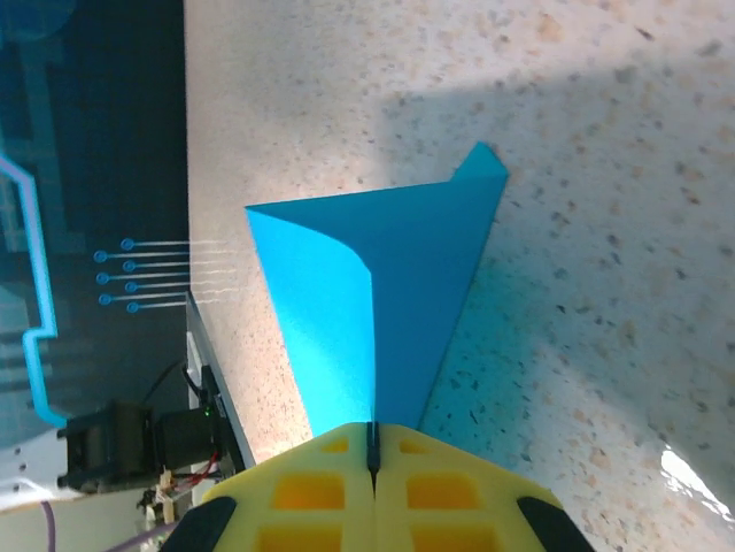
> I'd like the distance from the camera to point (417, 83). In millimeters, please. Reply in plain English.
Point (417, 83) appears at a camera distance of 150 mm.
> Next: point (489, 428) or point (544, 50), which is closer to the camera? Reply in plain English.
Comparing how far point (489, 428) and point (544, 50) are from the camera, the nearer is point (544, 50).
> depth check: point (153, 130) vs point (427, 93), which is farther
Reply in plain English.
As for point (153, 130) and point (427, 93), the farther away is point (153, 130).
> If you measured straight from point (331, 454) to point (417, 83) with a ruler, what would you get? In millimeters, please. Reply in plain English.
From point (331, 454) to point (417, 83) it is 122 mm.
> Measure how far point (489, 428) and point (544, 50) are from each other. In millimeters, please. Reply in plain English.
A straight line from point (489, 428) to point (544, 50) would be 101 mm long.
> what is distance between point (453, 390) and point (153, 130)
In millimeters, please. Reply in plain English.
From point (453, 390) to point (153, 130) it is 687 mm.
